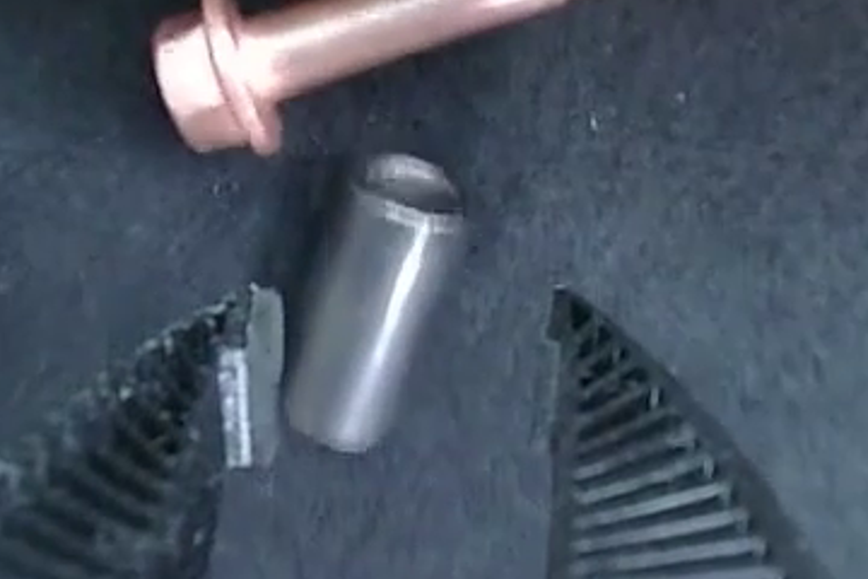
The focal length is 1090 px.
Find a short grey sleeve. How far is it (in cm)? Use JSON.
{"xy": [374, 300], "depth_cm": 14.4}
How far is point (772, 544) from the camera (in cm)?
8.8
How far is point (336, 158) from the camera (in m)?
0.14
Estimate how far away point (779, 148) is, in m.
0.14
